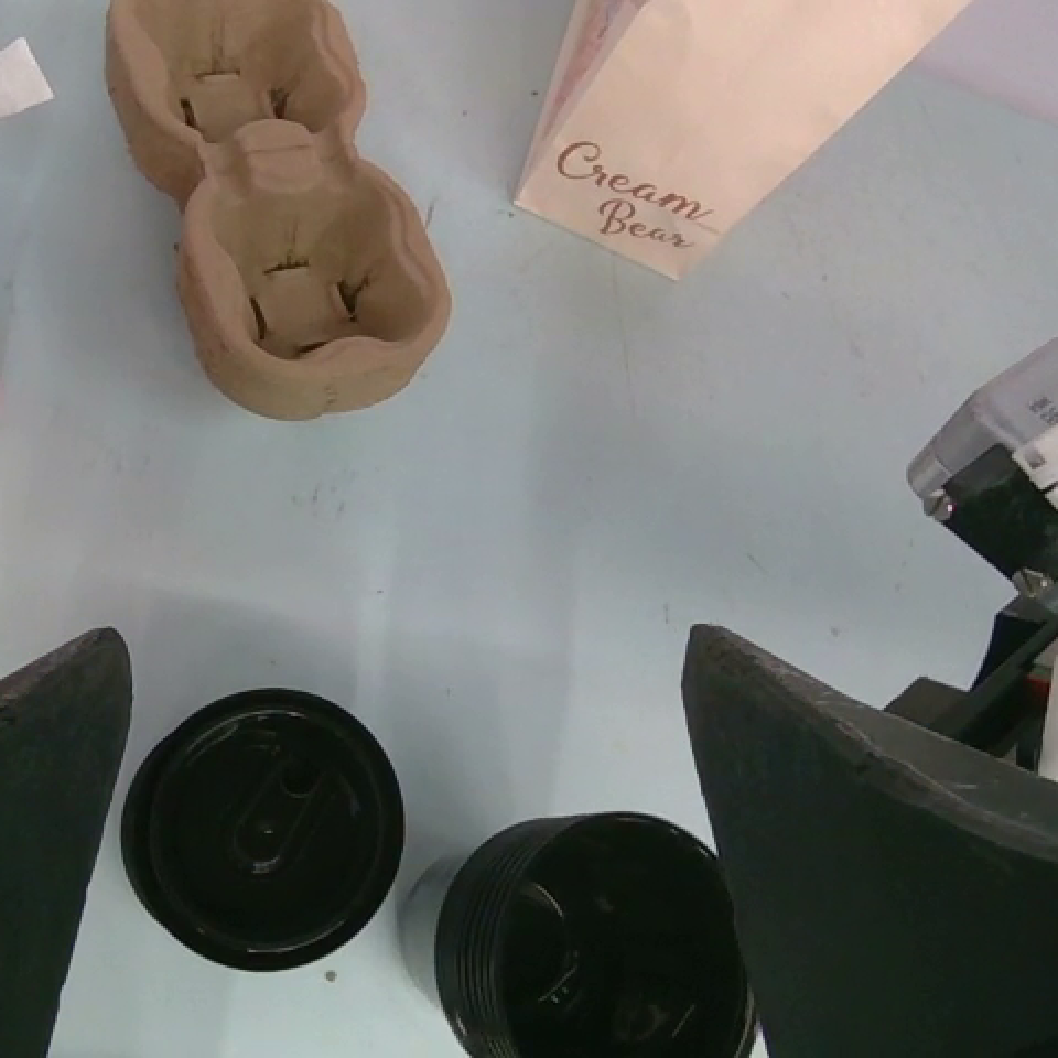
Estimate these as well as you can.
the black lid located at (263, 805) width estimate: 90 mm.
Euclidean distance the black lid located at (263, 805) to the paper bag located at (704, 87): 377 mm.
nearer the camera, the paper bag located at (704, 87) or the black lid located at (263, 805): The black lid.
